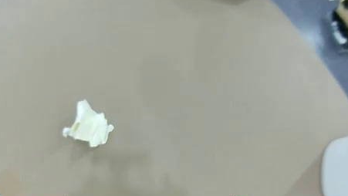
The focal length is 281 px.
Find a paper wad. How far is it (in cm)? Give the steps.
Position in the image: (88, 126)
Opposite edges: (74, 118), (108, 136)
Size in the image = √((108 − 74)² + (136 − 118)²) = 38 px
Real size ≈ 5.3 cm
Distance = focal length × real size ÷ size in the image = 281 × 5.3 ÷ 38 = 39.2 cm
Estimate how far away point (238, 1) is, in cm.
47.1
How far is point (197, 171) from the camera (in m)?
0.403
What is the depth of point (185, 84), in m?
0.426
